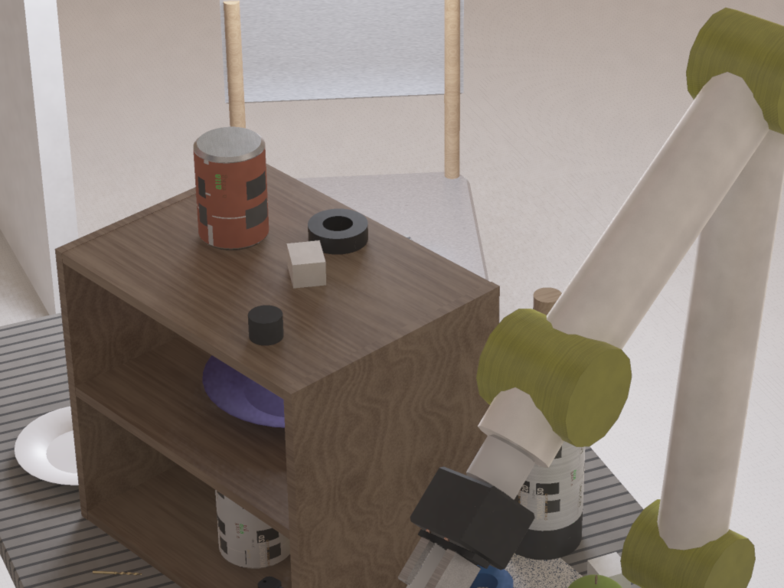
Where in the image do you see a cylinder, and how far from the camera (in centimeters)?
(266, 325), 233.1 centimeters

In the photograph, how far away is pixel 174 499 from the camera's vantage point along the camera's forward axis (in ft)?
8.830

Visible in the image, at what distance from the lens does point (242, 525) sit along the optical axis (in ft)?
8.359

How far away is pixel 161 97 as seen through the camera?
18.440 feet

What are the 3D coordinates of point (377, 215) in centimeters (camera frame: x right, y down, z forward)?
(-2.5, -13.7, 421.7)

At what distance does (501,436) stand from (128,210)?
126.84 inches

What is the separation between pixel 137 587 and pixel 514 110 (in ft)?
10.180

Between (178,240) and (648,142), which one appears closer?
(178,240)

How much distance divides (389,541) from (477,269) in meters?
1.622

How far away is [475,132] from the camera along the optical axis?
545.3cm

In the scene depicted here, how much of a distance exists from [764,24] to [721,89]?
0.074 m

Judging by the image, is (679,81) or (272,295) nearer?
(272,295)

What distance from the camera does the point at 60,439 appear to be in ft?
9.217

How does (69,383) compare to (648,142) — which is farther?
(648,142)

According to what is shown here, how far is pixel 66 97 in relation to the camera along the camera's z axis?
562.6 centimetres

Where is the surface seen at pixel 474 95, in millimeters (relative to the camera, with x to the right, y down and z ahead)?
(192, -463, 5611)

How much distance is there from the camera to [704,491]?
2306 mm

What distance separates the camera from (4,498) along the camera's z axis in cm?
271.8
